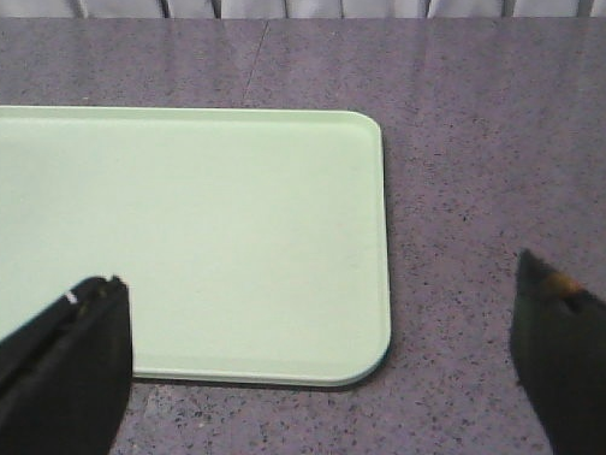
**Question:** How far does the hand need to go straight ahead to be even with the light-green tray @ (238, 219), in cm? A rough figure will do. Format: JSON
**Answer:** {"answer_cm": 28}

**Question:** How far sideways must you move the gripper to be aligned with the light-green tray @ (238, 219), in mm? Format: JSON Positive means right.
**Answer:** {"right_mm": -52}

